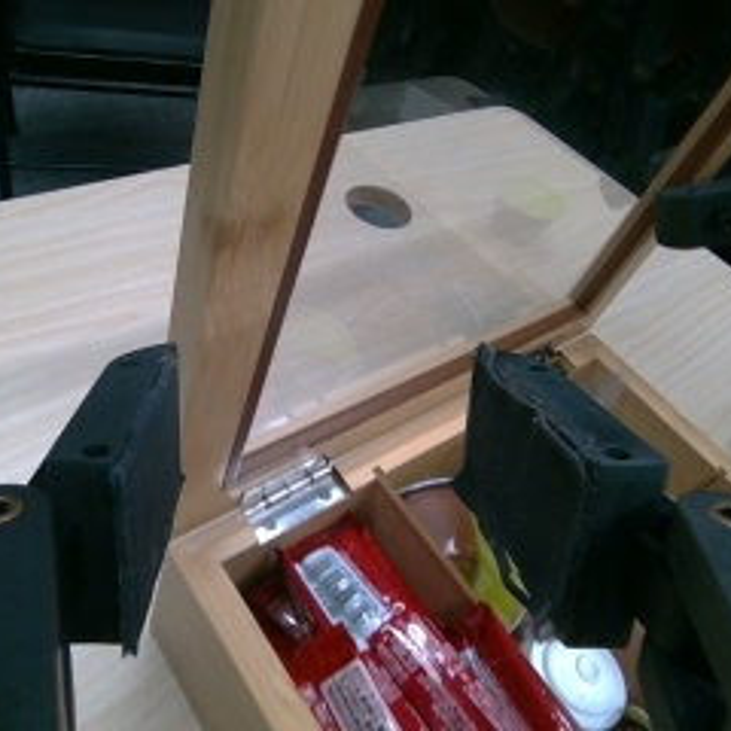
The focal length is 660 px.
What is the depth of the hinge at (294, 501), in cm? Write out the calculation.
Actual size: about 1.6 cm
Edge pixels: (281, 476), (304, 518)
Apparent size = sqrt((304 - 281)^2 + (518 - 476)^2) = 48 px
Depth = focal length * actual size / apparent size = 660 * 1.6 / 48 = 22.0 cm
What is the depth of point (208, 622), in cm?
19.5
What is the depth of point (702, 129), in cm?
22.7
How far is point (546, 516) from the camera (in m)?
0.078
